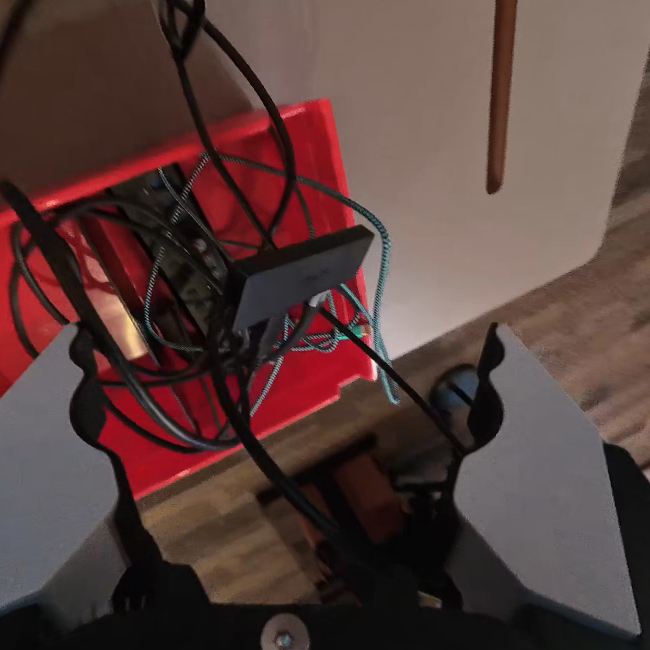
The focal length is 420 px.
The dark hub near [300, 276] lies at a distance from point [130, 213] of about 17.7 cm.
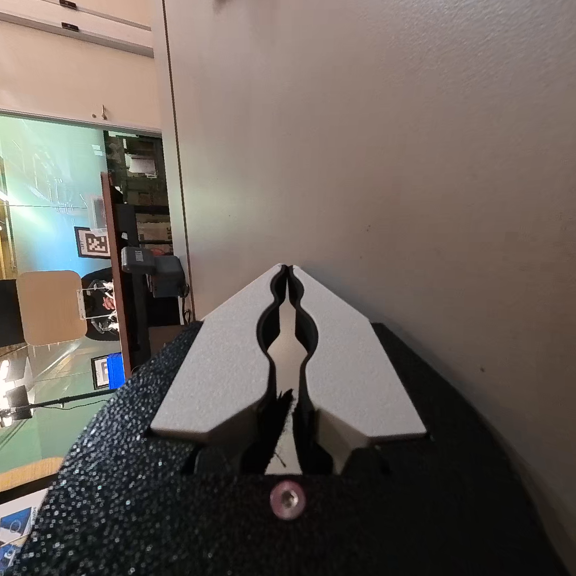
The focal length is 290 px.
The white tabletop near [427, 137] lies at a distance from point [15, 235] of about 419.7 cm.
